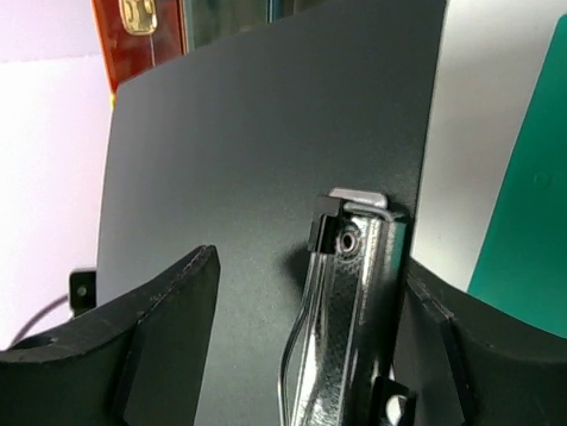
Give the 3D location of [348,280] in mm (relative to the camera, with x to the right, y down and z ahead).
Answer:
(16, 16, 115)

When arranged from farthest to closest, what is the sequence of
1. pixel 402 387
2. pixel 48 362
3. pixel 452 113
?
pixel 452 113
pixel 402 387
pixel 48 362

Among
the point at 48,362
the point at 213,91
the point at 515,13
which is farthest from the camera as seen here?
the point at 515,13

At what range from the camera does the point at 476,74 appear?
27.3 cm

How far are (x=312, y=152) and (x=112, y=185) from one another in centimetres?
25.5

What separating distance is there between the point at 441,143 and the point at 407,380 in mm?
242

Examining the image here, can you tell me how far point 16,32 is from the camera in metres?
0.798

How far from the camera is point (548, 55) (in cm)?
21.1

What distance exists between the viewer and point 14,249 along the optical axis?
2.624 feet

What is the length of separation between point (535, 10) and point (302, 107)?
0.150 metres

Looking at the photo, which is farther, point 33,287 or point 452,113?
point 33,287

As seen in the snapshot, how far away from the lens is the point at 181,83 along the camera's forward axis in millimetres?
251

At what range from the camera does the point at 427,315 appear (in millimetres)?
89

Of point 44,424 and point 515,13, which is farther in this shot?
point 515,13

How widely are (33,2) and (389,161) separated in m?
0.821

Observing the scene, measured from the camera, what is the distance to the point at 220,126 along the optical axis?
0.673 ft

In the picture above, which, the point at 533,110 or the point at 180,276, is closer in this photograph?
the point at 180,276

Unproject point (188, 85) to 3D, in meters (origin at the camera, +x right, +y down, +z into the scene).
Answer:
(-0.049, -0.066, 0.240)

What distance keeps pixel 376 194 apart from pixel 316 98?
1.75 inches

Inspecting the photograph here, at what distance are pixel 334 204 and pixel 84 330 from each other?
2.58 inches

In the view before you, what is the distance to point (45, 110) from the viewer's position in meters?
0.846

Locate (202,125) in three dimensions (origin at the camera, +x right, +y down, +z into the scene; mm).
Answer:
(-38, -42, 222)

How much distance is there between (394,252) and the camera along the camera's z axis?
0.362 ft
